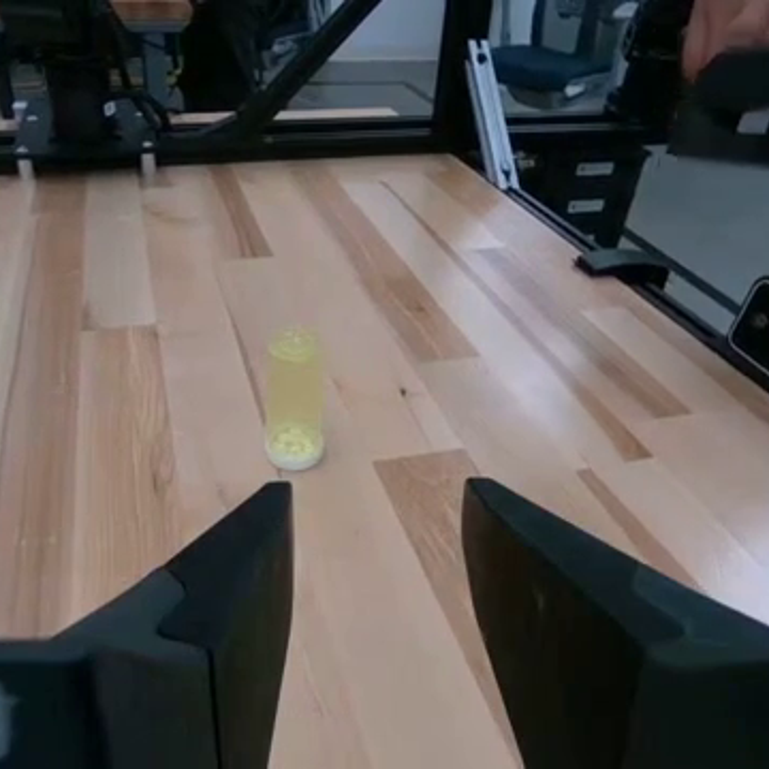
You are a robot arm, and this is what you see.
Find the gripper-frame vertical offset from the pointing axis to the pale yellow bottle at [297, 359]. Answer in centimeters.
2.8 cm down
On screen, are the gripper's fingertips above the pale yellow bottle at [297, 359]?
no
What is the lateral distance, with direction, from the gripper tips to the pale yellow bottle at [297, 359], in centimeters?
2.1 cm left
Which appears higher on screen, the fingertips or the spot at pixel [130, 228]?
the spot at pixel [130, 228]
